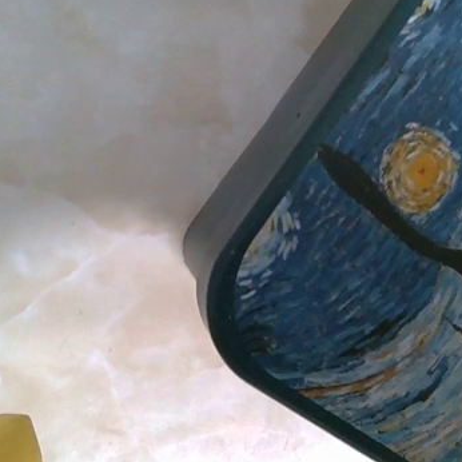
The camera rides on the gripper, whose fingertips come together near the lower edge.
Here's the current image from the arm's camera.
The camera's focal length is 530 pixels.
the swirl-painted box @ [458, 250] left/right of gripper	right
